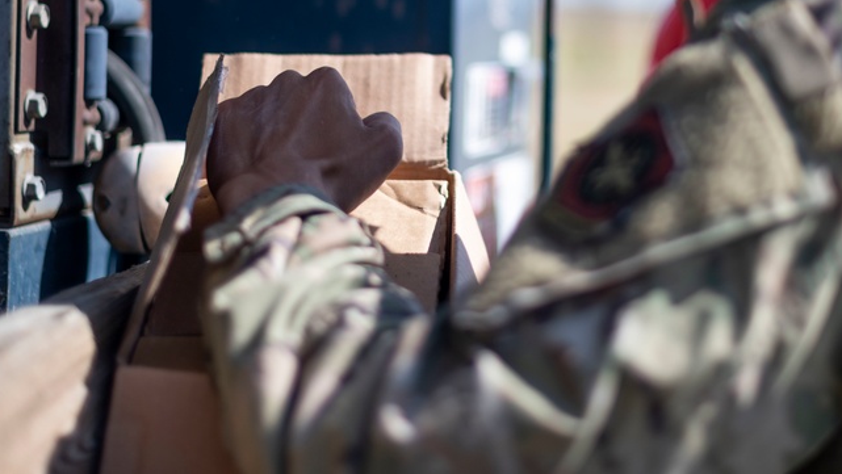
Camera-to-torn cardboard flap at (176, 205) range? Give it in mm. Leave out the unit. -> 1099
